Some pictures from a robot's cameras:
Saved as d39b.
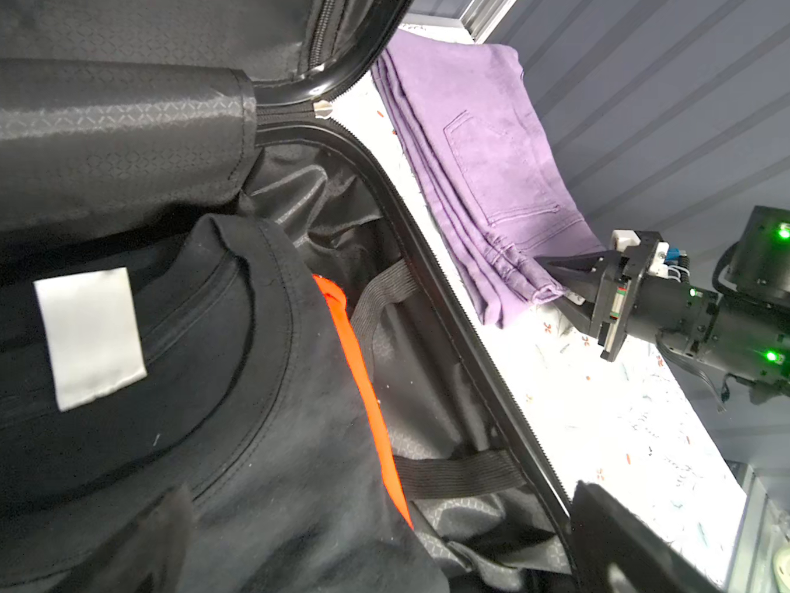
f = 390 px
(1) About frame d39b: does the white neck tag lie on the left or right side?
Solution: left
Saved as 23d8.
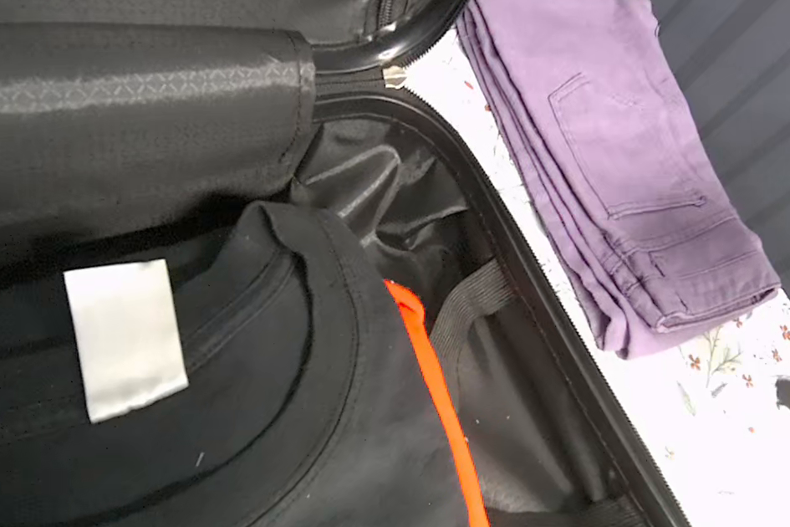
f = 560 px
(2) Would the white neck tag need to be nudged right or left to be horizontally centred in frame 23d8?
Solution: right
